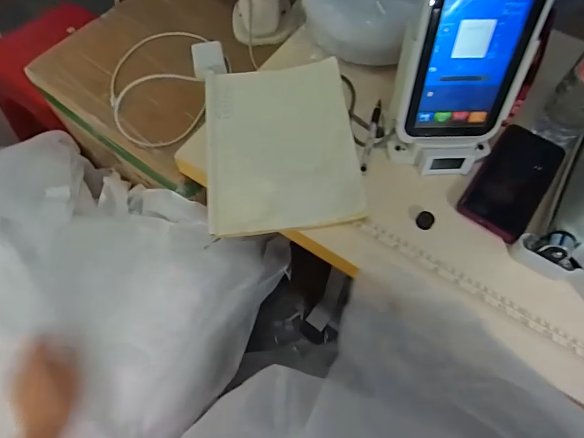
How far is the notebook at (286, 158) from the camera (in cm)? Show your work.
Edges: (284, 69), (284, 230)
True size parallel to the image plane ≈ 21.1 cm
Size in the image = 230 − 69 = 161 px
Focal length ≈ 390 px
Distance = focal length × true size ÷ size in the image = 390 × 21.1 ÷ 161 = 51.1 cm
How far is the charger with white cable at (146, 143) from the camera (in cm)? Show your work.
Edges: (114, 71), (231, 71)
True size parallel to the image plane ≈ 19.7 cm
Size in the image = 231 − 114 = 117 px
Distance = focal length × true size ÷ size in the image = 390 × 19.7 ÷ 117 = 65.7 cm
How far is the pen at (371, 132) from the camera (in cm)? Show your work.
Edges: (380, 100), (362, 172)
True size parallel to the image plane ≈ 9.9 cm
Size in the image = √((380 − 362)² + (172 − 100)²) = 74 px
Distance = focal length × true size ÷ size in the image = 390 × 9.9 ÷ 74 = 52.2 cm
